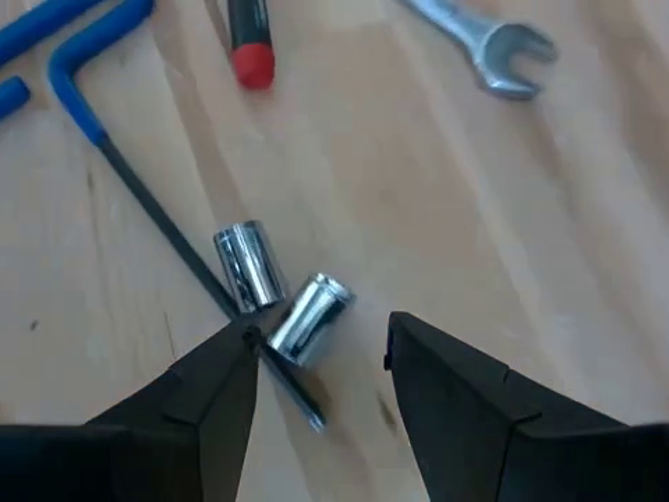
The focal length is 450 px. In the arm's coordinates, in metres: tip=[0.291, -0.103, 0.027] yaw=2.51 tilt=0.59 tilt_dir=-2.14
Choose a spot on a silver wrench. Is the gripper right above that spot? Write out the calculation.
Silver wrench: at (495, 39)
Spot straight below the gripper: (325, 340)
Gap right in the image ≈ 0.064 m
Gap up in the image ≈ 0.107 m
Image right, in the arm's axes = (cos(yaw), sin(yaw)) = (cos(2.51), sin(2.51)) = (-0.807, 0.590)
Image up, in the arm's axes = (-sin(yaw), cos(yaw)) = (-0.590, -0.807)
Move = gap right × image right + gap up × image up = 0.064 × (-0.807, 0.590) + 0.107 × (-0.590, -0.807) = (-0.115, -0.049) m
Goal = tip + move = (0.291, -0.103) + (-0.115, -0.049) = (0.176, -0.152) m
Length of the move = √((-0.115)² + (-0.049)²) = 0.125 m
Lined up (within 0.02 m)? 0.125 ≥ 0.02, so no
